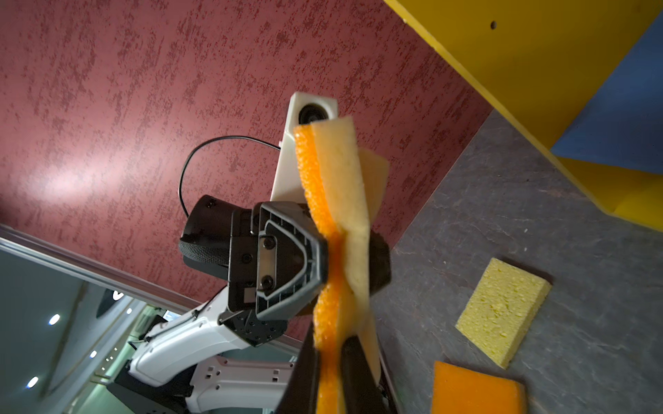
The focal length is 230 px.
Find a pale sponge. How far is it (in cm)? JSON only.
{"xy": [507, 298], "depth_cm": 32.3}
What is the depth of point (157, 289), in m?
0.639
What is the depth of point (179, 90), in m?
0.503
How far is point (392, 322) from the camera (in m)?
0.505
